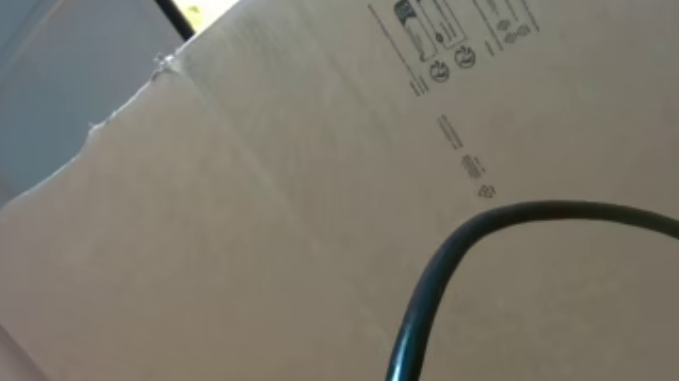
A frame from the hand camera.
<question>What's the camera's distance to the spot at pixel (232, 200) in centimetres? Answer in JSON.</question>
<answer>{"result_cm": 62}</answer>
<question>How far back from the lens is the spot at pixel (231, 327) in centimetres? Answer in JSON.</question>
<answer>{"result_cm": 72}</answer>
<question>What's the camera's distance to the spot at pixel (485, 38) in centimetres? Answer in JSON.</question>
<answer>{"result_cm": 42}</answer>
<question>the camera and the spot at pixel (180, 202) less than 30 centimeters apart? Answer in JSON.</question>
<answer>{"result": false}</answer>
